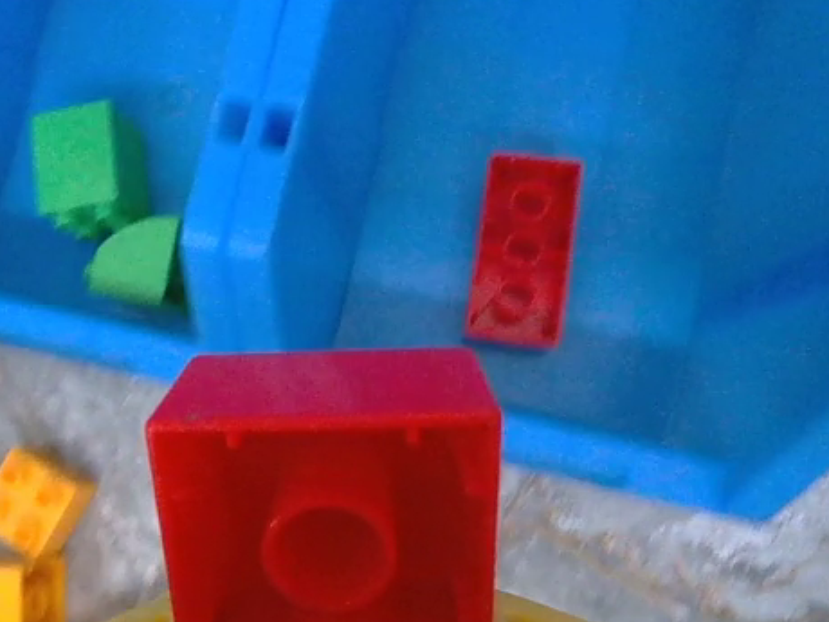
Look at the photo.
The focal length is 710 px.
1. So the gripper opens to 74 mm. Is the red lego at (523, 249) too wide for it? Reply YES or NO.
NO.
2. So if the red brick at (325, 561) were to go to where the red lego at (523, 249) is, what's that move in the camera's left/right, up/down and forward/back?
69 mm to the right, 58 mm up, 187 mm forward.
